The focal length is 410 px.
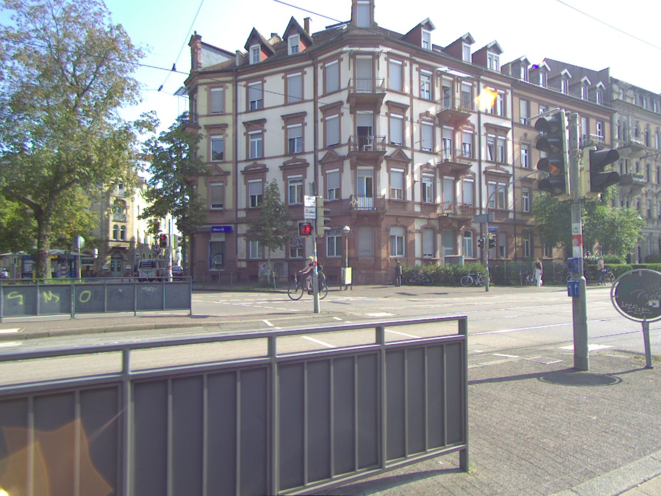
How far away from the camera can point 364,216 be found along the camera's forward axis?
26.9m

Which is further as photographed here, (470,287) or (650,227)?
(650,227)

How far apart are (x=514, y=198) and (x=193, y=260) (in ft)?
88.1

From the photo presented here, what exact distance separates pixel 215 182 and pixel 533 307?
24857 millimetres

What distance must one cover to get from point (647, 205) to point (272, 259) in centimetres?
4199

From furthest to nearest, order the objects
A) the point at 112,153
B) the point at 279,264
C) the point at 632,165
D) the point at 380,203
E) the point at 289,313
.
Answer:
the point at 632,165
the point at 279,264
the point at 380,203
the point at 112,153
the point at 289,313

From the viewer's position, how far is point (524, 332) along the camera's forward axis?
8.27 m

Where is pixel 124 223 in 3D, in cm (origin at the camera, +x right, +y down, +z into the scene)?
(-3161, -363, 6101)

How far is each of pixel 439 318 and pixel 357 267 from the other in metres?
16.5

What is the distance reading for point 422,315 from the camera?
10932 millimetres

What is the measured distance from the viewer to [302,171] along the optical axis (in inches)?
1145

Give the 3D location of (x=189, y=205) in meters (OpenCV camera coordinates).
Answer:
(-9.71, -2.82, 27.54)

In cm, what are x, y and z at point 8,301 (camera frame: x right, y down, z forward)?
(-749, 118, 914)

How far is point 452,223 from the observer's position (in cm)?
3071

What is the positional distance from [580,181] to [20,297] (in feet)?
37.4

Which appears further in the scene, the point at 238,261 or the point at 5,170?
the point at 238,261

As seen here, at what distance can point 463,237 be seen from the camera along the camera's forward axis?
31585 mm

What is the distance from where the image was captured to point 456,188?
31.1 m

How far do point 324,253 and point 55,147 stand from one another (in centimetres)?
1697

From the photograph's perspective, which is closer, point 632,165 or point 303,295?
point 303,295

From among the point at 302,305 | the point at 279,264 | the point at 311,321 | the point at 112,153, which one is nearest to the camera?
the point at 311,321

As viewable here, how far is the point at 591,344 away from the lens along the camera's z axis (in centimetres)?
696

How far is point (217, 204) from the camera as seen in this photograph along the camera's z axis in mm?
31426
